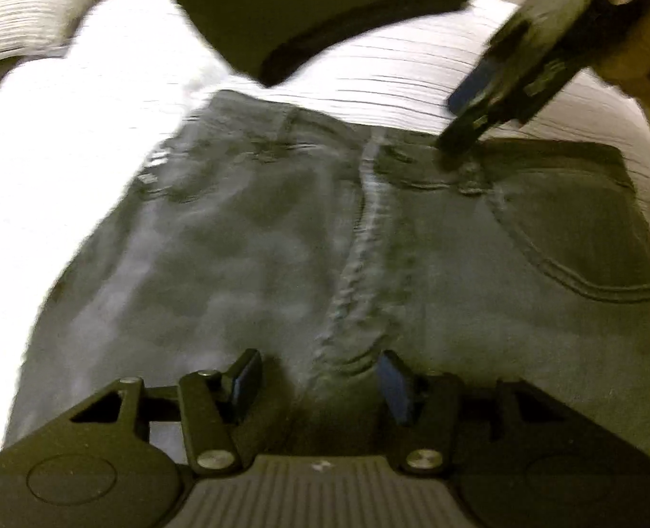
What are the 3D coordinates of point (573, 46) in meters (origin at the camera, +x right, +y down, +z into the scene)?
(0.118, -0.105, 0.113)

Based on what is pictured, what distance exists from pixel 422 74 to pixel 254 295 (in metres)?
0.243

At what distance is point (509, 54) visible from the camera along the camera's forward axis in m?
0.153

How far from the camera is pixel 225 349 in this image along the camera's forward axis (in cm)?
16.9

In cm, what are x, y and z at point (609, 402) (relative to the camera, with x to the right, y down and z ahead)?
(15.6, 7.3, 13.6)

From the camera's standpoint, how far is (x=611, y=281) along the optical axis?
0.165m

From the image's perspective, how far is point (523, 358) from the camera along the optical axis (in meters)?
0.149

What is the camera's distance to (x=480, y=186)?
20.7cm

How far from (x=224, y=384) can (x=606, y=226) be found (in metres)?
0.240

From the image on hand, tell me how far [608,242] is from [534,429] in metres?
0.183

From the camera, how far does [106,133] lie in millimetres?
282

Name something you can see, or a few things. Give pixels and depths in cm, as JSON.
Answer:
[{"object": "folded black garment", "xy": [323, 19], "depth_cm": 29.3}, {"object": "jeans", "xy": [471, 273], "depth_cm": 17.6}]

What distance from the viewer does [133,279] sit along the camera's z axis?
7.71 inches

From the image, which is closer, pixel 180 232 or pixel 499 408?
pixel 499 408

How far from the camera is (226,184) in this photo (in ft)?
0.715

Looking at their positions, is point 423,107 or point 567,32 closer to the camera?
point 567,32

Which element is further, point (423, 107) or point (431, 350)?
point (423, 107)

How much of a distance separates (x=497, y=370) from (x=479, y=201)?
0.340ft
